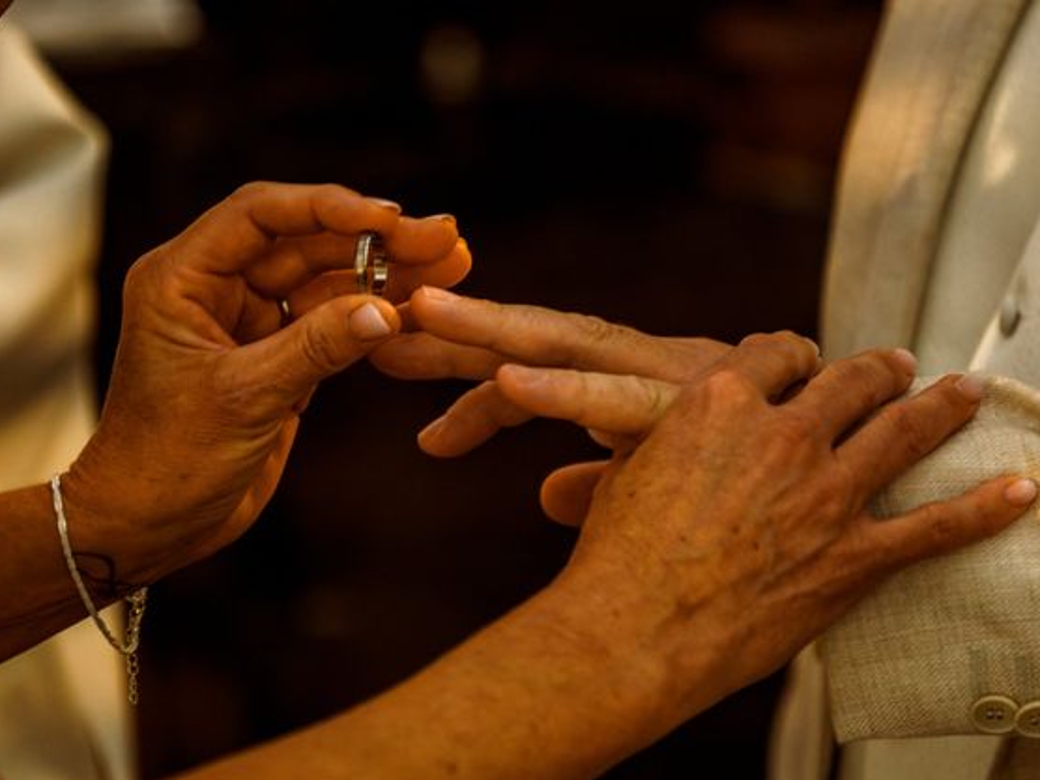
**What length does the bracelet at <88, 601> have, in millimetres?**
~82 mm

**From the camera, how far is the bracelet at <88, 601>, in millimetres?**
~799 mm

